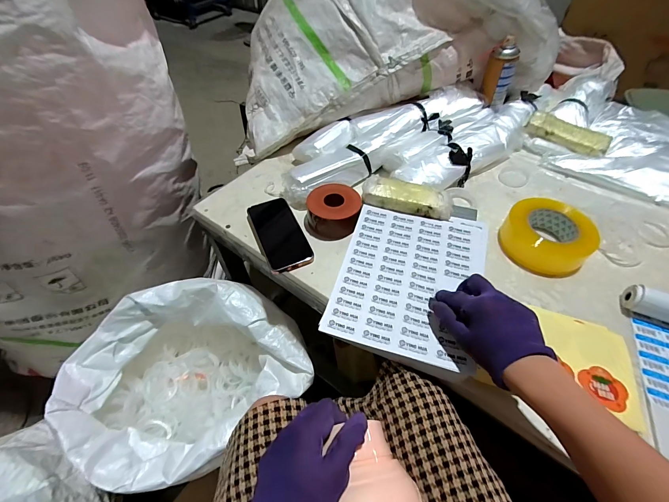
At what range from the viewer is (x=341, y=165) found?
0.627m

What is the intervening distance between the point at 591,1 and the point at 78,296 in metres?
2.487

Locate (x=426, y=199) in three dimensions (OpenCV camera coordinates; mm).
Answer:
(160, -90, 551)

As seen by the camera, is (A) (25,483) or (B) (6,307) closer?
(A) (25,483)

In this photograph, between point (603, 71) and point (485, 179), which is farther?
point (603, 71)

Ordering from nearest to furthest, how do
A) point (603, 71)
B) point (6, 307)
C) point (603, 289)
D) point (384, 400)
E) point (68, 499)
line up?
point (384, 400), point (603, 289), point (68, 499), point (6, 307), point (603, 71)

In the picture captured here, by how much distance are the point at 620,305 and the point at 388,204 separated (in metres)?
0.391

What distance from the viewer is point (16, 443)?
0.719 metres

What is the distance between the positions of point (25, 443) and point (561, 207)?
1221 millimetres

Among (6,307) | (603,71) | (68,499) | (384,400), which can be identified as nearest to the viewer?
(384,400)

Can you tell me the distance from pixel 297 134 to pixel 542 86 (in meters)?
0.692

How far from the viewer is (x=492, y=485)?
35.1 centimetres

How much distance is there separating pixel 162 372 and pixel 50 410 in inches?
7.15

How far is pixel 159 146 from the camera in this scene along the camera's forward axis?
672 millimetres

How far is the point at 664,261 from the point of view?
1.769ft

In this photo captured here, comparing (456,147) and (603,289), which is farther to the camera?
(456,147)

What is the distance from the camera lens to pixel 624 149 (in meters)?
0.685

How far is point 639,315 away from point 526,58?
0.646 metres

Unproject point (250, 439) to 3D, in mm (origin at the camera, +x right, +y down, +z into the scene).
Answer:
(-100, 224, 375)

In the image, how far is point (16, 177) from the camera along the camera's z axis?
1.631 ft

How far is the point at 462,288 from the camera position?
42.1 cm

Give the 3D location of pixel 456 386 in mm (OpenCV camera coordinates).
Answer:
(161, 179, 419)

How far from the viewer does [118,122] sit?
1.843 feet
